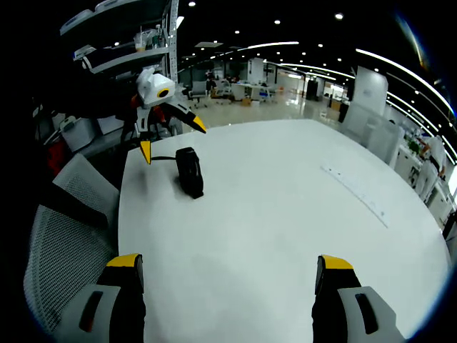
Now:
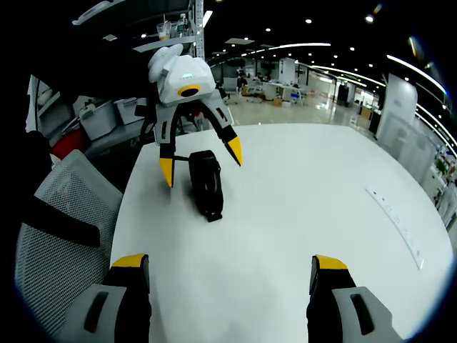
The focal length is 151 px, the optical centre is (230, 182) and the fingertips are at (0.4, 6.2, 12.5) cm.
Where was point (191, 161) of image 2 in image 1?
[179, 155]
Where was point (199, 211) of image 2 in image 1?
[185, 193]
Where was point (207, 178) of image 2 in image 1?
[191, 166]
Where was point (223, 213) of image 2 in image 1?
[204, 191]
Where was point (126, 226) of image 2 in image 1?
[128, 211]
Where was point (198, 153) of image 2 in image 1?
[182, 150]
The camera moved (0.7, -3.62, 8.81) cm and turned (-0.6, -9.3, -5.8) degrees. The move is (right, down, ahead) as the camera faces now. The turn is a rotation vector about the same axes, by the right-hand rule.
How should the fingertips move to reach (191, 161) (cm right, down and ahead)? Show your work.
Match in image 1: (179, 155)
Lens distortion: too large to triangulate
Depth ≈ 23.4 cm
Right of the camera ≈ -6.3 cm
Down from the camera ≈ -3.5 cm
Offset = (right, down, depth) − fingertips = (-6.3, -3.5, 23.4) − (0.4, 6.2, 12.5) = (-6.7, -9.7, 10.9) cm
Is that point where the fingertips would close? no
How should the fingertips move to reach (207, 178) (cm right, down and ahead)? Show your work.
Match in image 1: (191, 166)
Lens distortion: small
With the camera's turn undone = (191, 166) rotated by (0.6, 9.3, 5.8) degrees = (218, 162)
Parallax in y = 162 − 178 = -16 px
Pixels from centre = 162 − 182 = -20 px
Depth = (focal length × move down − pixels from centre × move ahead) ÷ parallax = (151 × (-3.62) − (-20) × 8.81) ÷ (-16) = (-546.62 − (-176.2)) ÷ (-16) = -370.42 ÷ (-16) = 23.2 cm
Right of the camera = (x − centre x) × depth ÷ focal length = (207 − 230) × 23.2 ÷ 151 = -3.5 cm
Down from the camera = (y − centre y) × depth ÷ focal length = (178 − 182) × 23.2 ÷ 151 = -0.6 cm
Offset = (right, down, depth) − fingertips = (-3.5, -0.6, 23.2) − (0.4, 6.2, 12.5) = (-3.9, -6.8, 10.7) cm
Is that point where the fingertips would close? no
